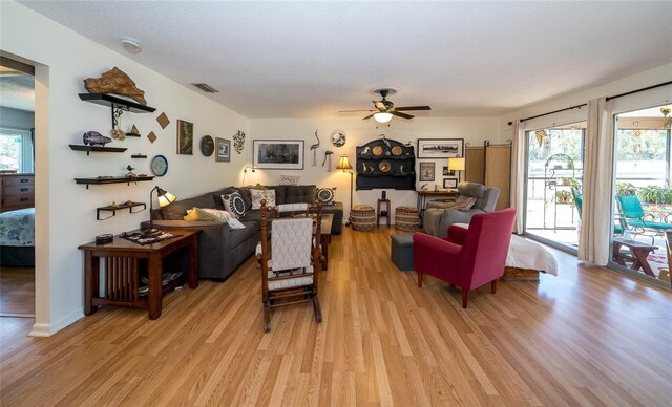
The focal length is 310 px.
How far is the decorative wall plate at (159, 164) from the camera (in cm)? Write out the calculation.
Edge pixels: (159, 154), (159, 176)
Actual span: about 28.1 cm
Span in pixels = 176 - 154 = 22 px
Distance from the camera = focal length * actual span / span in pixels = 310 * 28.1 / 22 = 396.0 cm
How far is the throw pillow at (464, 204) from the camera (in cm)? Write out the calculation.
Edge pixels: (454, 207), (476, 199)
Actual span: about 41.3 cm
Span in pixels = sqrt((476 - 454)^2 + (207 - 199)^2) = 23 px
Distance from the camera = focal length * actual span / span in pixels = 310 * 41.3 / 23 = 556.7 cm
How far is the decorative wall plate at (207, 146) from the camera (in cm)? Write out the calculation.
Edge pixels: (207, 135), (207, 157)
Actual span: about 37.0 cm
Span in pixels = 157 - 135 = 22 px
Distance from the camera = focal length * actual span / span in pixels = 310 * 37.0 / 22 = 521.4 cm
